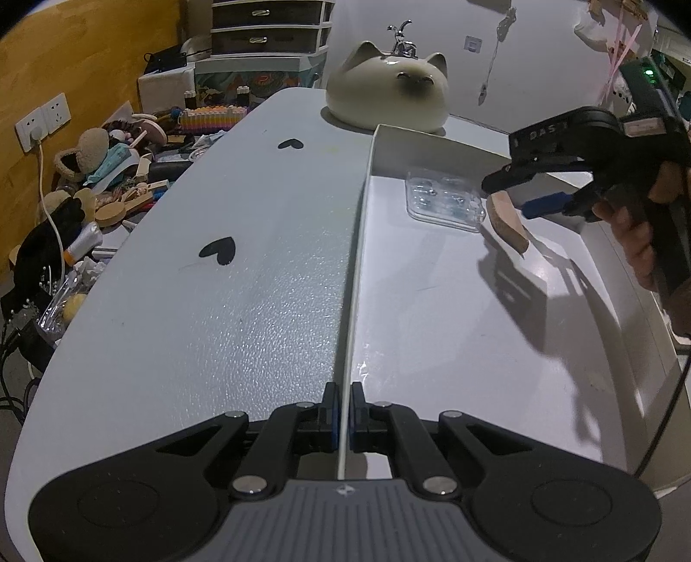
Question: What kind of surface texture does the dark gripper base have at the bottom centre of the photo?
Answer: It has a ribbed texture of parallel vertical grooves.

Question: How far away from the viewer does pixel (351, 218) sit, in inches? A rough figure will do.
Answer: 10

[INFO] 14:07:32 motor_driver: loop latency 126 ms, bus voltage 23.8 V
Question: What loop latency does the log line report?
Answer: The log line reports a loop latency of 126 ms.

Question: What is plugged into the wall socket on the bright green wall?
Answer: The wall is yellow-orange, not green; a white plug with a cable is in the socket.

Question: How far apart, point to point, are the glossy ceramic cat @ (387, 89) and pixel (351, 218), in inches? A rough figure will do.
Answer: 8

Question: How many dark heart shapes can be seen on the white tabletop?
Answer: There are two dark heart shapes on the tabletop.

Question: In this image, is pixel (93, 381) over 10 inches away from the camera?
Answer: No

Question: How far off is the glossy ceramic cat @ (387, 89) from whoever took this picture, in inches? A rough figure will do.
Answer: 12

